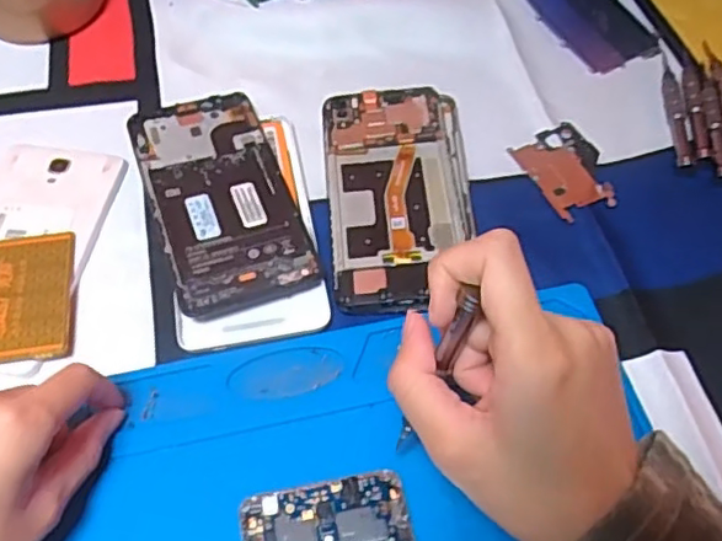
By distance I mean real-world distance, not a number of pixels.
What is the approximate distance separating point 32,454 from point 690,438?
0.28 metres

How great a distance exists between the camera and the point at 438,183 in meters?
0.41

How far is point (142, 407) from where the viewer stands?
344mm

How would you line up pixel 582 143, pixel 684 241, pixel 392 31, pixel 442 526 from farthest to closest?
pixel 392 31 > pixel 582 143 > pixel 684 241 > pixel 442 526

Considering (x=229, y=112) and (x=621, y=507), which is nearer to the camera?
(x=621, y=507)

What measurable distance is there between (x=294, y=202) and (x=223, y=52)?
0.14 m

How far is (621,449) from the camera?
256 millimetres

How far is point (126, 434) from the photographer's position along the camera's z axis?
33.6 cm

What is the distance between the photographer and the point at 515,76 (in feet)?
1.53

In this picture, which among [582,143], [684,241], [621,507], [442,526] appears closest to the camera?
[621,507]

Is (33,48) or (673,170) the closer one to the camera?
(673,170)

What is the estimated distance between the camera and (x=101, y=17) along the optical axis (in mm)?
508

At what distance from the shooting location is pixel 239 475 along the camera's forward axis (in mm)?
333

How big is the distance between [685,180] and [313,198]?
0.22 metres

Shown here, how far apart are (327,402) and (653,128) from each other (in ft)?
0.87

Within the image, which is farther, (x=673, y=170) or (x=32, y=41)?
(x=32, y=41)

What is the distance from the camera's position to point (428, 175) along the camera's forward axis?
1.361 feet

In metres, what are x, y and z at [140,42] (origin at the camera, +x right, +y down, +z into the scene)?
(-0.148, -0.153, 0.492)

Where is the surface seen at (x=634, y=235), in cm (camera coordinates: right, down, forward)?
(14.8, -1.9, 39.7)

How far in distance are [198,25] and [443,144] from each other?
196 millimetres

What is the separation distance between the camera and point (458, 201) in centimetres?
40.5

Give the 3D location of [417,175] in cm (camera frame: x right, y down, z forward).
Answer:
(3.2, -5.4, 41.5)

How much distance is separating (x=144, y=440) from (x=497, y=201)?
227 millimetres
